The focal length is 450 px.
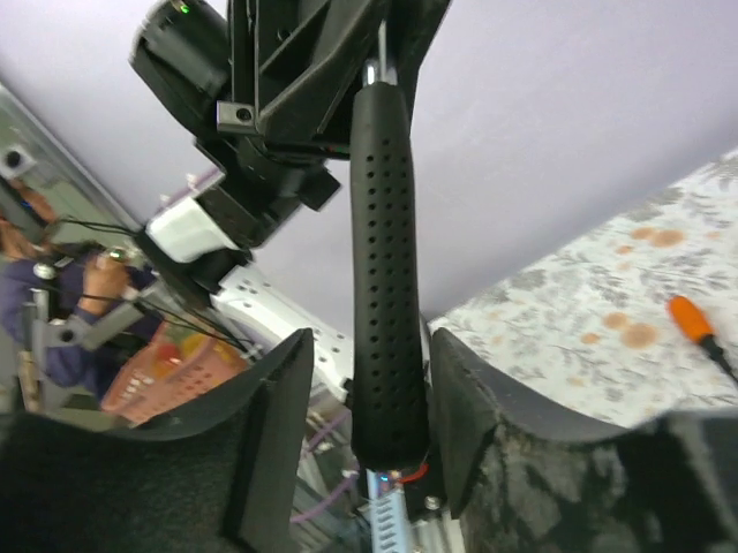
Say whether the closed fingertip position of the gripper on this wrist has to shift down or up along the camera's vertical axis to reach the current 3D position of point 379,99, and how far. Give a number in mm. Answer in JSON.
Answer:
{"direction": "up", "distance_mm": 68}

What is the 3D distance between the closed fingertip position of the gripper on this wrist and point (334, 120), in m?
0.080

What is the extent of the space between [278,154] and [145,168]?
2.094 ft

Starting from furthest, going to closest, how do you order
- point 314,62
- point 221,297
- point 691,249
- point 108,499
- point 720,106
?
point 720,106 > point 691,249 > point 221,297 > point 314,62 > point 108,499

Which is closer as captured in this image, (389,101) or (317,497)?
(389,101)

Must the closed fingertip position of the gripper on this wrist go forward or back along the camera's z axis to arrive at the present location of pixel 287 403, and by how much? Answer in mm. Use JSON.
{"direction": "back", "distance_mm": 42}

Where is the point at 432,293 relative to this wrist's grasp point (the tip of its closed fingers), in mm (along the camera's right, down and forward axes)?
(110, 2, 678)

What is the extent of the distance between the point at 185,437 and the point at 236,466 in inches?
0.58

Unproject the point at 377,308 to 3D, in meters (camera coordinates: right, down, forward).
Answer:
(0.001, 0.007, 0.116)

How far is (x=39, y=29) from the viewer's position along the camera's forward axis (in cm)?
62.6

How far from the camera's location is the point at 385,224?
0.118 meters

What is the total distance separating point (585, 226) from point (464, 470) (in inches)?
30.93

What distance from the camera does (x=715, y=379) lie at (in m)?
0.432

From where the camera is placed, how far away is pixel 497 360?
0.619 meters

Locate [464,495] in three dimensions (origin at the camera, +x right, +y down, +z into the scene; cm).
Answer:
(2.0, 4.7, 9.7)

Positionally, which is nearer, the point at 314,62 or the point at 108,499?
the point at 108,499

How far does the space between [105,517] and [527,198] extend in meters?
0.788

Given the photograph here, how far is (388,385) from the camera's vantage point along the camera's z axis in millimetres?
113

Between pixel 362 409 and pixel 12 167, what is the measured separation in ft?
2.544

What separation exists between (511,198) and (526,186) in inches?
1.22

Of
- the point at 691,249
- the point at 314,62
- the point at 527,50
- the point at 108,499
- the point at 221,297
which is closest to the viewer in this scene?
the point at 108,499

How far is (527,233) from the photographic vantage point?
2.577 ft

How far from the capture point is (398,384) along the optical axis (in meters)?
0.113

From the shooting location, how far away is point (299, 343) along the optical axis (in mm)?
126

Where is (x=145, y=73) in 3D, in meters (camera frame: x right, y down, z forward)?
(-0.129, -0.119, 0.254)

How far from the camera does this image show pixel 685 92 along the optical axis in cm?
69.8

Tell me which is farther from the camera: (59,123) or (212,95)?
(59,123)
